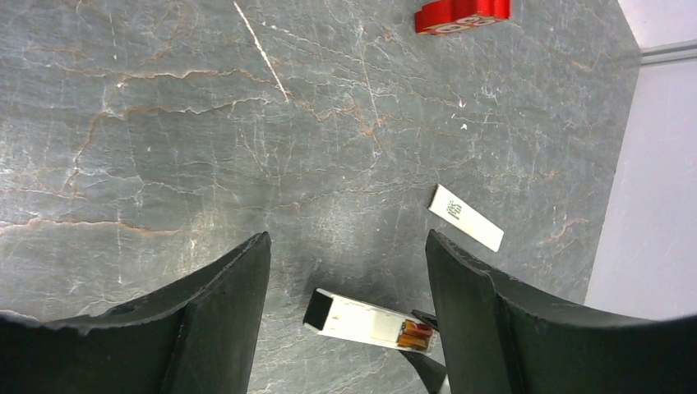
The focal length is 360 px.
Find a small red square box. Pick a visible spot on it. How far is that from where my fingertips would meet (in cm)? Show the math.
Where the fingertips would meet: pixel (348, 243), depth ≈ 14.9 cm
Small red square box: pixel (446, 16), depth ≈ 28.8 cm
Forward = object depth - fingertip depth = 28.8 - 14.9 = 13.9 cm
Right of the fingertips ≈ 7.8 cm
Down from the fingertips ≈ -16.7 cm
Distance = sqrt(forward^2 + right^2 + down^2) = sqrt(13.9^2 + 7.8^2 + (-16.7)^2) = 23.1 cm
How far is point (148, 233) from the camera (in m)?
0.211
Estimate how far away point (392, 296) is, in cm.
34.7
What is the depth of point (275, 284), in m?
0.267
